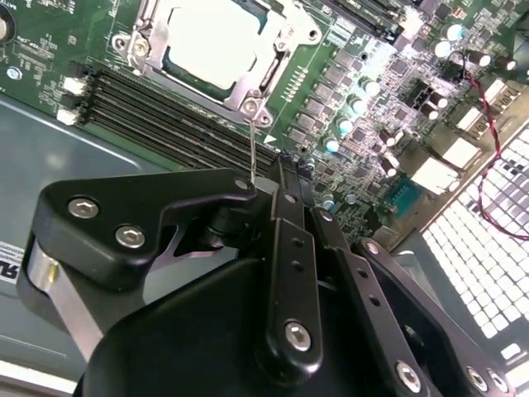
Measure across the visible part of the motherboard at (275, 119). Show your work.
Real size: about 25.2 cm
Edges: (58, 119), (488, 119)
Apparent size = 488 - 58 = 430 px
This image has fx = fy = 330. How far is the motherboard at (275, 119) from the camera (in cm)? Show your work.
Distance = focal length * real size / apparent size = 330 * 25.2 / 430 = 19.3 cm
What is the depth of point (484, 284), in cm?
15.4
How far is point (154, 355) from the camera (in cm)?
5.5
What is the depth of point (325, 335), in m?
0.074
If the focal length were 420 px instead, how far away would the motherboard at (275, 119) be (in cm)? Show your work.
Distance = focal length * real size / apparent size = 420 * 25.2 / 430 = 24.6 cm
